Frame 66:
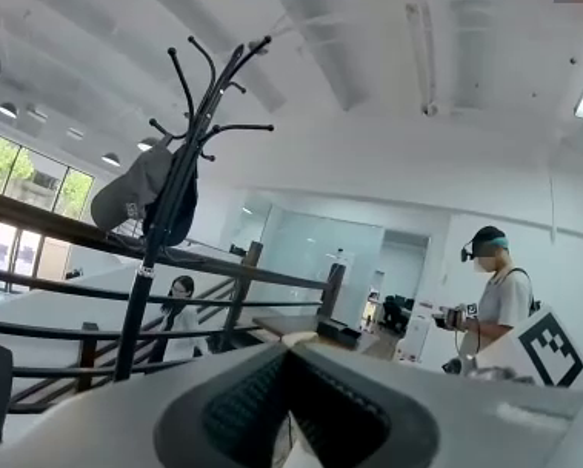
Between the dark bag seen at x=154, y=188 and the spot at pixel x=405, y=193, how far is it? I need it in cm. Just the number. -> 263
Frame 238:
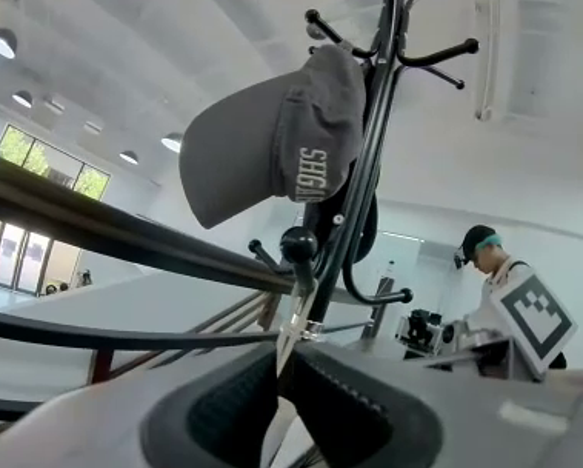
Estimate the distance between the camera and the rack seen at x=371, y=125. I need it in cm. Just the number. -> 26
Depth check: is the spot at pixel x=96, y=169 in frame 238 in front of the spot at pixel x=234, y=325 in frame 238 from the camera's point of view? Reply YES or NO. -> NO
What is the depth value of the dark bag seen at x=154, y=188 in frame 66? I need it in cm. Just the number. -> 54
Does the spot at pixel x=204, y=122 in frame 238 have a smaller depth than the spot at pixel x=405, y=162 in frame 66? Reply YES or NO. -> YES
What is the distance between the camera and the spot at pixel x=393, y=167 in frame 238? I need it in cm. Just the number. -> 267
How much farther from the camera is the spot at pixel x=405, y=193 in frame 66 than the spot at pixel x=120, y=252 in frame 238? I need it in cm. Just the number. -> 221
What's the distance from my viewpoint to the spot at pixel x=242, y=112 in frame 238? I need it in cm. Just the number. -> 17
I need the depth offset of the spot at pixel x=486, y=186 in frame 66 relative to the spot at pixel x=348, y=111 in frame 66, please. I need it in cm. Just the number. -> -110
